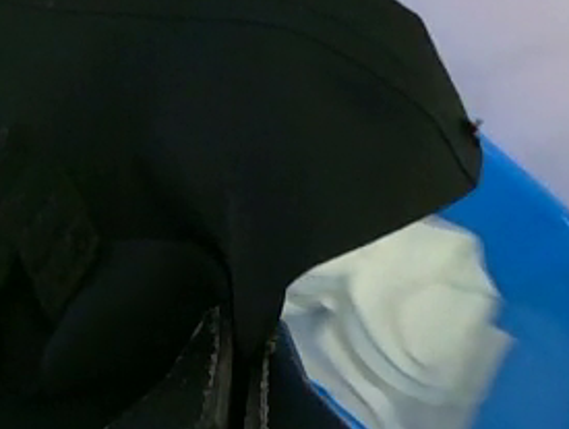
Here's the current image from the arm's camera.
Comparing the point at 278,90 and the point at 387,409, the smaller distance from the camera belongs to the point at 278,90.
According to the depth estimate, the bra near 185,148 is 14.6 cm from the camera.
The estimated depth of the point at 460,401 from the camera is 57.4 cm.
